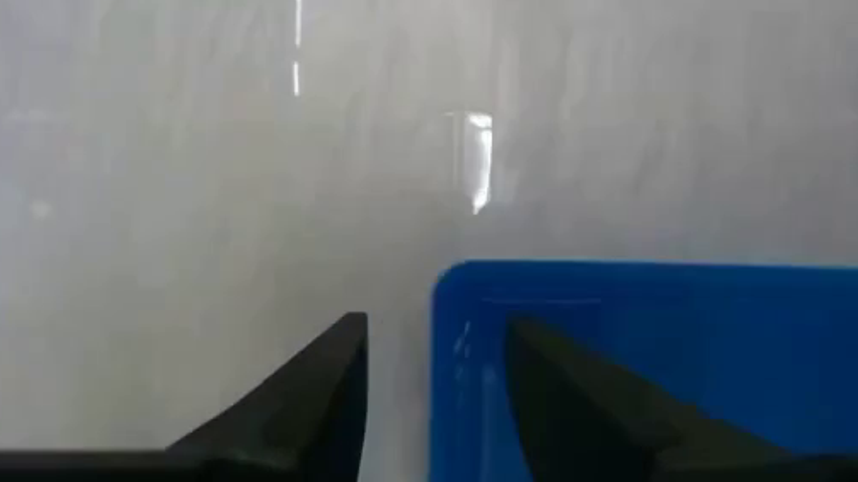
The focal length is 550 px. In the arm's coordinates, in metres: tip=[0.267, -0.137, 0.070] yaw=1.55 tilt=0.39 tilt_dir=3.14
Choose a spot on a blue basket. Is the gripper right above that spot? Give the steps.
Blue basket: pixel (785, 346)
Where the gripper would land: (421, 308)
Gap right in the image ~ 0.116 m
Gap up in the image ~ -0.012 m
Image right, in the arm's axes = (cos(yaw), sin(yaw)) = (cos(1.55), sin(1.55)) = (0.021, 1.000)
Image up, in the arm's axes = (-sin(yaw), cos(yaw)) = (-1.000, 0.021)
Move = gap right * image right + gap up * image up = 0.116 * (0.021, 1.000) + (-0.012) * (-1.000, 0.021) = (0.014, 0.116) m
Target = tip + move = (0.267, -0.137) + (0.014, 0.116) = (0.281, -0.021) m
Length of the move = sqrt(0.014**2 + 0.116**2) = 0.117 m
Lined up (within 0.02 m)? 0.117 >= 0.02, so no
